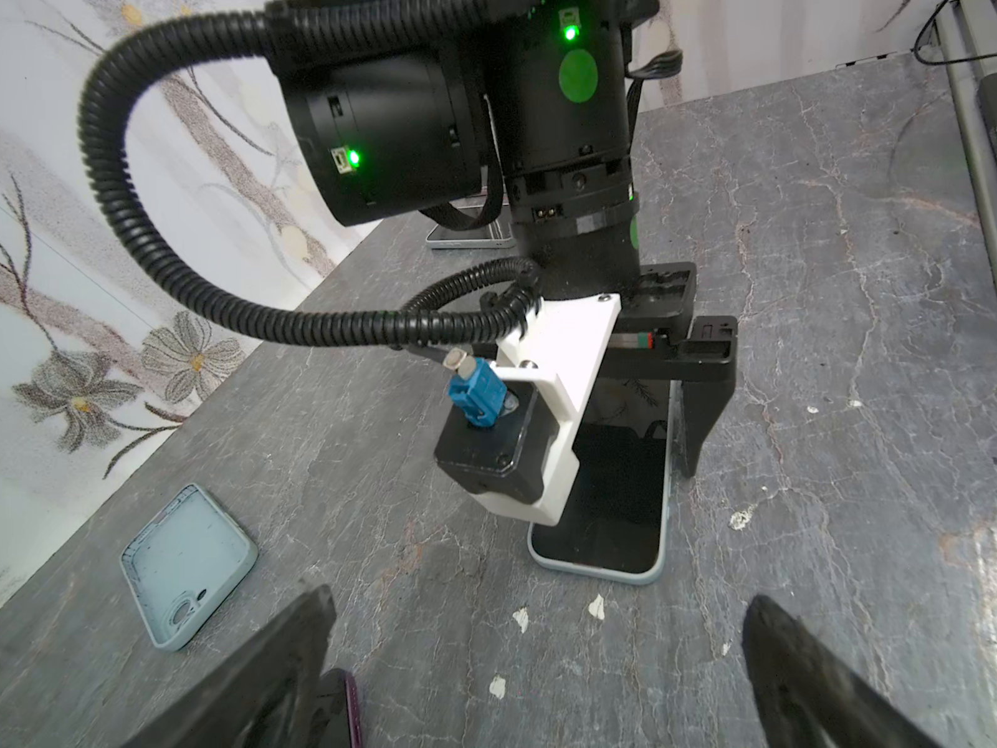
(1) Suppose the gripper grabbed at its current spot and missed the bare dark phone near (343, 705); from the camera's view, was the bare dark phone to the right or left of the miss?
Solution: left
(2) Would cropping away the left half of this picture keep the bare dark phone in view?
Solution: no
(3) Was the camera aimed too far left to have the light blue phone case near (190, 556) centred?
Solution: no
